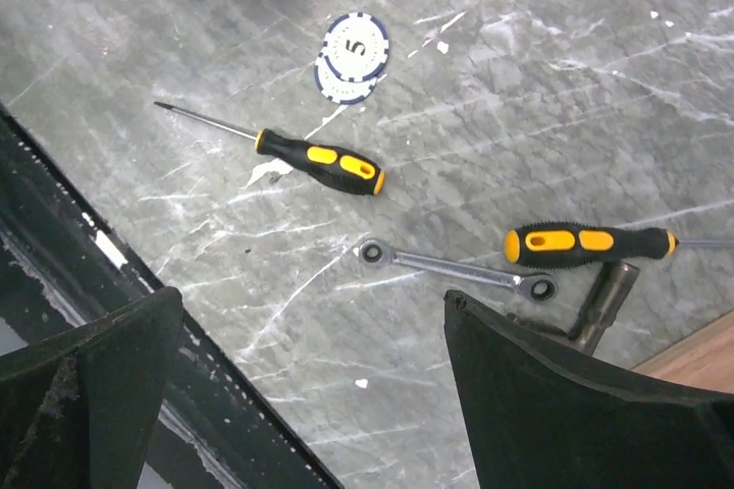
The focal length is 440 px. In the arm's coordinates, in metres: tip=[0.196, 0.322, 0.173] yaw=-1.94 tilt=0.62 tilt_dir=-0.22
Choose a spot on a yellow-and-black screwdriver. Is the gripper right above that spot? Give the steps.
Yellow-and-black screwdriver: at (339, 167)
Going straight down, the gripper lands at: (346, 210)
Offset right in the image ≈ -0.003 m
Offset up in the image ≈ 0.032 m
Image right, in the arm's axes = (cos(yaw), sin(yaw)) = (cos(-1.94), sin(-1.94)) = (-0.361, -0.933)
Image up, in the arm's axes = (-sin(yaw), cos(yaw)) = (0.933, -0.361)
Move = offset right × image right + offset up × image up = -0.003 × (-0.361, -0.933) + 0.032 × (0.933, -0.361) = (0.031, -0.009) m
Target = tip + move = (0.196, 0.322) + (0.031, -0.009) = (0.227, 0.313) m
Length of the move = √(0.031² + (-0.009)²) = 0.032 m
Lined up (within 0.02 m)? 0.032 ≥ 0.02, so no
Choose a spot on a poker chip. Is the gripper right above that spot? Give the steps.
Poker chip: at (354, 51)
Going straight down, the gripper lands at: (346, 210)
Offset right in the image ≈ 0.005 m
Offset up in the image ≈ 0.102 m
Image right, in the arm's axes = (cos(yaw), sin(yaw)) = (cos(-1.94), sin(-1.94)) = (-0.361, -0.933)
Image up, in the arm's axes = (-sin(yaw), cos(yaw)) = (0.933, -0.361)
Move = offset right × image right + offset up × image up = 0.005 × (-0.361, -0.933) + 0.102 × (0.933, -0.361) = (0.093, -0.041) m
Target = tip + move = (0.196, 0.322) + (0.093, -0.041) = (0.289, 0.281) m
Length of the move = √(0.093² + (-0.041)²) = 0.102 m
Lined up (within 0.02 m)? 0.102 ≥ 0.02, so no
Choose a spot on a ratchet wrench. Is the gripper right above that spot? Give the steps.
Ratchet wrench: at (534, 285)
Going straight down, the gripper lands at: (346, 210)
Offset right in the image ≈ 0.130 m
Offset up in the image ≈ -0.050 m
Image right, in the arm's axes = (cos(yaw), sin(yaw)) = (cos(-1.94), sin(-1.94)) = (-0.361, -0.933)
Image up, in the arm's axes = (-sin(yaw), cos(yaw)) = (0.933, -0.361)
Move = offset right × image right + offset up × image up = 0.130 × (-0.361, -0.933) + (-0.050) × (0.933, -0.361) = (-0.094, -0.103) m
Target = tip + move = (0.196, 0.322) + (-0.094, -0.103) = (0.102, 0.219) m
Length of the move = √((-0.094)² + (-0.103)²) = 0.139 m
Lined up (within 0.02 m)? 0.139 ≥ 0.02, so no
